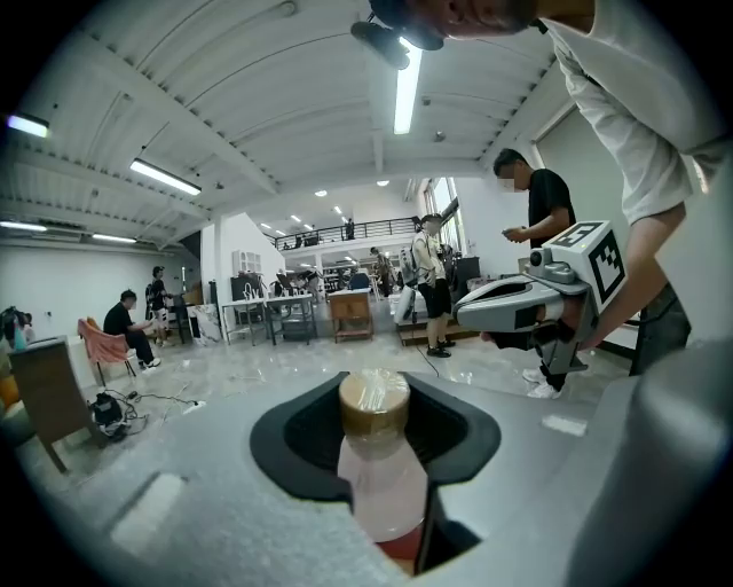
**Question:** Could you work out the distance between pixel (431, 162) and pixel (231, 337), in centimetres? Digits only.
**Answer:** 478

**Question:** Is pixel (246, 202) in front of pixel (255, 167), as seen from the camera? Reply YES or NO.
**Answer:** NO

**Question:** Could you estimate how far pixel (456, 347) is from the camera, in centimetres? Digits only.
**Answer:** 180

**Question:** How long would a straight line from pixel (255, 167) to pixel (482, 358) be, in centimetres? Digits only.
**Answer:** 374

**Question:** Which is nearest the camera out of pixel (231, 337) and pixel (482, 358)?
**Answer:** pixel (482, 358)

